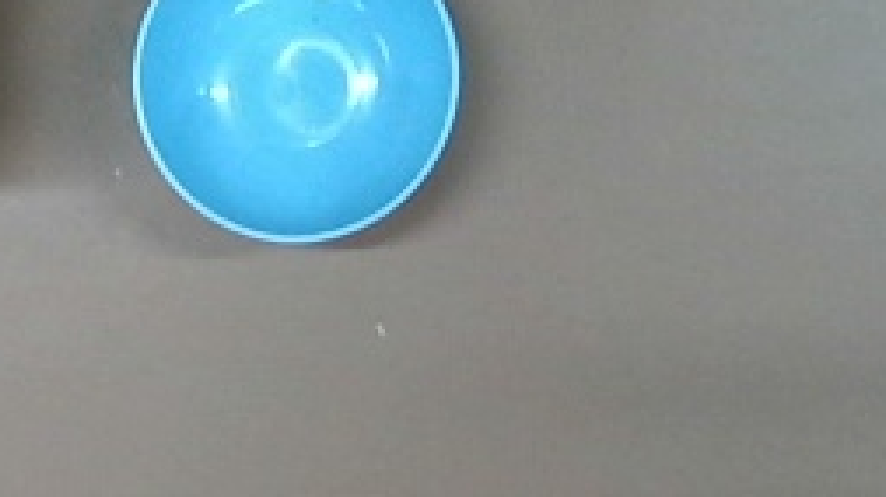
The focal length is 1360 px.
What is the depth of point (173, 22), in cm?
58.0
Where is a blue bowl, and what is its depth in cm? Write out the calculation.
Position in the image: (299, 43)
Edge pixels: (134, 78), (457, 78)
Span in pixels = 457 - 134 = 323 px
Actual span ≈ 13.7 cm
Distance from the camera = focal length * actual span / span in pixels = 1360 * 13.7 / 323 = 57.7 cm
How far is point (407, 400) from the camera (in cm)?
63.2
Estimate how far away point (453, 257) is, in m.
0.623
